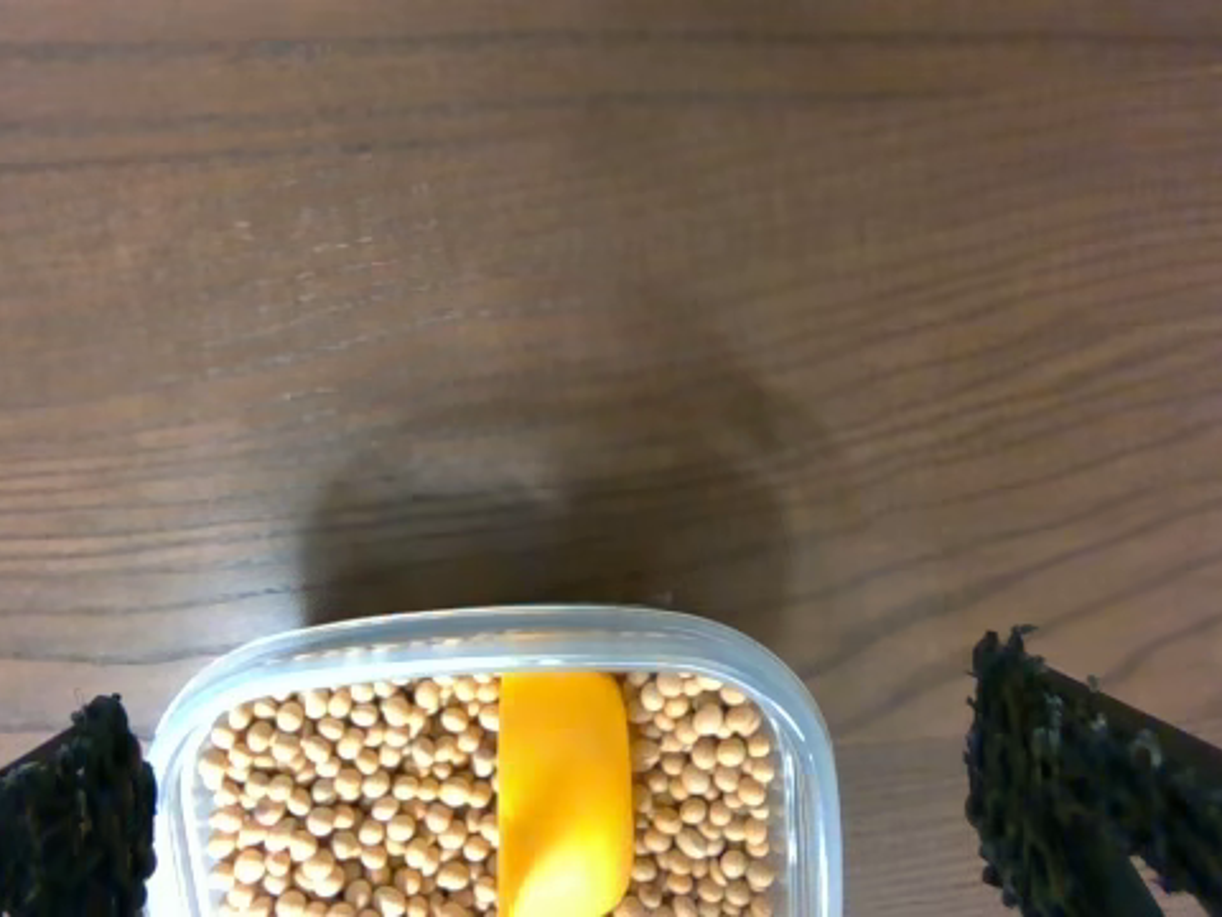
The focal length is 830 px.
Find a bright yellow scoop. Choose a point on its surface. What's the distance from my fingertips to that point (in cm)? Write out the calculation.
Where the fingertips would meet: pixel (525, 758), depth ≈ 9.5 cm
Bright yellow scoop: pixel (566, 739), depth ≈ 18.8 cm
Ahead = object depth - fingertip depth = 18.8 - 9.5 = 9.3 cm
Right of the fingertips ≈ 0.9 cm
Down from the fingertips ≈ 3.0 cm
Straight-line distance = √(ahead² + right² + down²) = √(9.3² + 0.9² + 3.0²) = 9.8 cm
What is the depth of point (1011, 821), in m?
0.09
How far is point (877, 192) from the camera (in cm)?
23.4
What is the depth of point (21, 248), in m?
0.24
